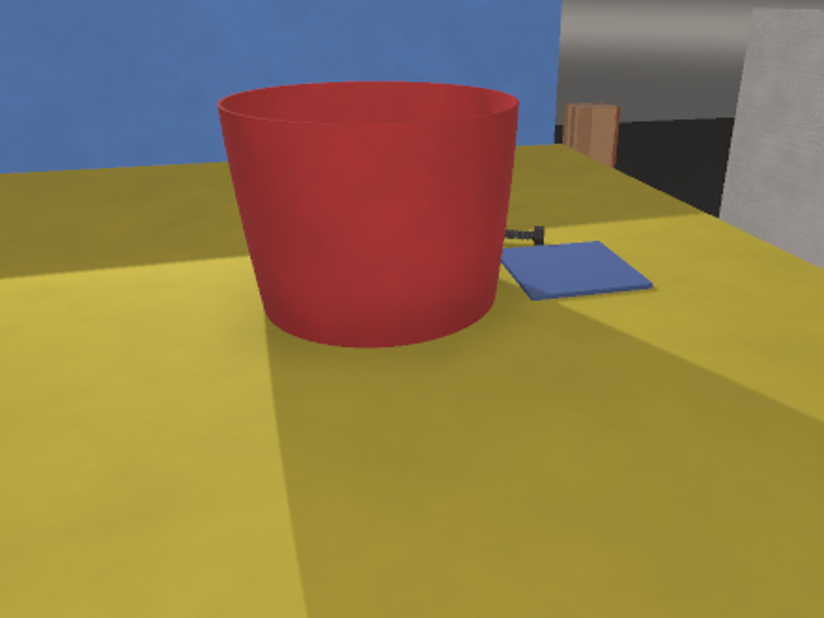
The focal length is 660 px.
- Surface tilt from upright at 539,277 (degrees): 90
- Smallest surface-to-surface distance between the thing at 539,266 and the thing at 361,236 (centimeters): 1.8
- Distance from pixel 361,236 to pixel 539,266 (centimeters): 19.1
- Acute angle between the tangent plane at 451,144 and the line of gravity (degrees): 2
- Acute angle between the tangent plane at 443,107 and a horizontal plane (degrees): 87
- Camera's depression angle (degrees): 26
